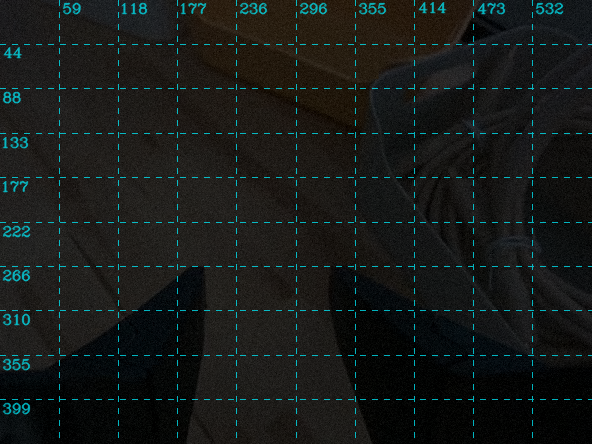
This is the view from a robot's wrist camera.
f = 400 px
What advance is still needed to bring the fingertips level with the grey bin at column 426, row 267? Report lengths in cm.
9.3 cm
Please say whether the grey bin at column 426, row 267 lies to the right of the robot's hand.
yes
